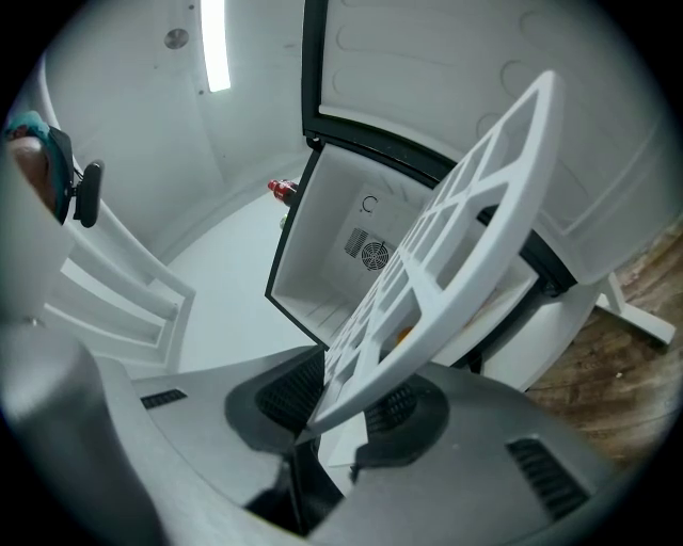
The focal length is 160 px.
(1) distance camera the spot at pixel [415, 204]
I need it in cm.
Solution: Roughly 34.0 centimeters from the viewpoint.
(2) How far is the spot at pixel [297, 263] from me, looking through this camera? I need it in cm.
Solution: Approximately 41.2 centimeters.
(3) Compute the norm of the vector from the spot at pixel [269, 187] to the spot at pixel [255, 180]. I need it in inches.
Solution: Estimated: 76.1 inches.
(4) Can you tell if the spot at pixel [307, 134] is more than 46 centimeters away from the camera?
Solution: no
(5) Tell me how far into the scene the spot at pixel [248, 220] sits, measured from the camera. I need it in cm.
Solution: That's 136.4 centimeters.
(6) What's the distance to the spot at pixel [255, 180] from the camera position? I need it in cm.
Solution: Somewhere near 179.8 centimeters.
